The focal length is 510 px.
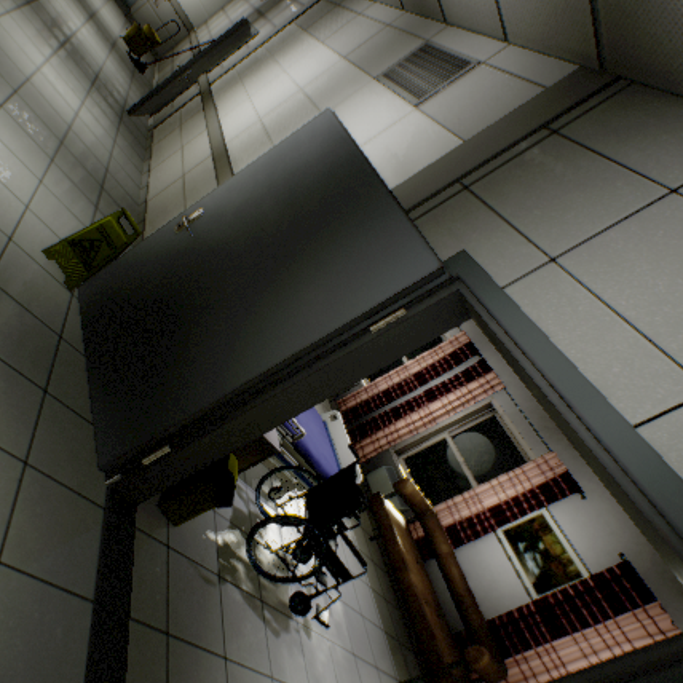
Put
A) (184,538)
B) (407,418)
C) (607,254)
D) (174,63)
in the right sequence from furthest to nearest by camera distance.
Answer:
(174,63)
(407,418)
(184,538)
(607,254)

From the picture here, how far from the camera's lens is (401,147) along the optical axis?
3.50 metres

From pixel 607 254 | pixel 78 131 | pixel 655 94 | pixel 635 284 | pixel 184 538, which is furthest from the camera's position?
pixel 78 131

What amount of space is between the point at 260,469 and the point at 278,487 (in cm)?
31

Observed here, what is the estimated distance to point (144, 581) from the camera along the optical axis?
2.47m

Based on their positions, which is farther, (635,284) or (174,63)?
(174,63)

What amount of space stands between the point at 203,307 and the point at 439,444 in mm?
5900

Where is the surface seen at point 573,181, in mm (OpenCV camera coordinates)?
(1026, -711, 2493)

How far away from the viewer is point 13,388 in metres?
2.35

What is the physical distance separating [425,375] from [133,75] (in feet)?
24.1

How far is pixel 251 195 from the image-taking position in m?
3.08

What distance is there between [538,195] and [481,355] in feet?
20.0

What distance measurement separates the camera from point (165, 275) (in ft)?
10.0

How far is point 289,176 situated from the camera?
9.93 feet

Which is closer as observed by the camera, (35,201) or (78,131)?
(35,201)

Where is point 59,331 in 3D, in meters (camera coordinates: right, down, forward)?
(-1.73, -0.06, 2.97)

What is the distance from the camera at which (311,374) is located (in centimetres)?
245

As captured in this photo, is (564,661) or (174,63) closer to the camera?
(564,661)

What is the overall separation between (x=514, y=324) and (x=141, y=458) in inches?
75.5

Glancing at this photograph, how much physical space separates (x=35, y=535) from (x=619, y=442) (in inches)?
87.9

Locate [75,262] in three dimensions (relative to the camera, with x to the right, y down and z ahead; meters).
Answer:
(-1.80, -0.53, 3.30)

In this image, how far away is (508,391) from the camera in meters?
7.92

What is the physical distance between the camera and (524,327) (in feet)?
6.67
